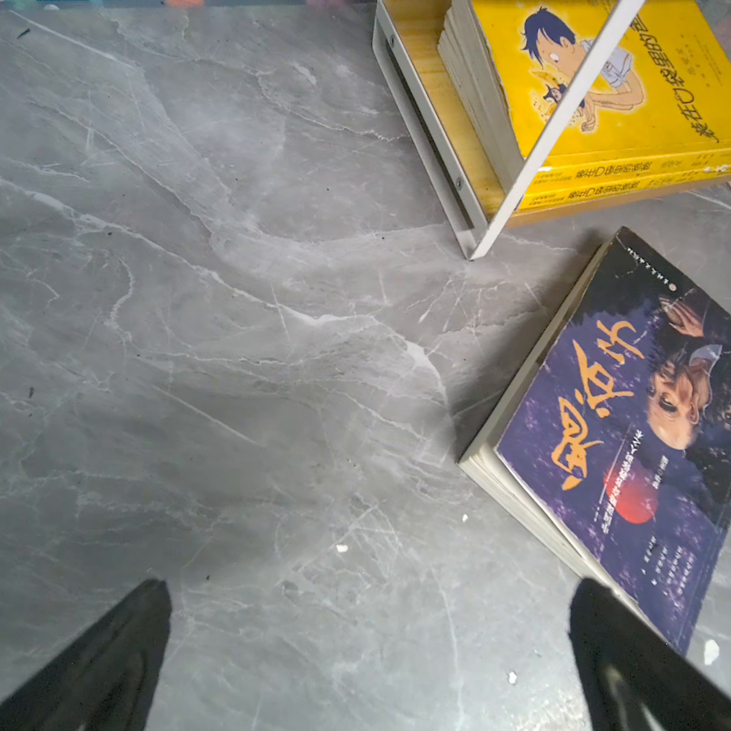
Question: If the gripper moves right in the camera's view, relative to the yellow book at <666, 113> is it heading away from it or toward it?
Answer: toward it

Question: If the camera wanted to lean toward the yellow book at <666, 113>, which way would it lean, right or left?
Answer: right

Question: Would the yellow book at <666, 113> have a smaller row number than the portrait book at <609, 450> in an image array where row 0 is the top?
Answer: yes

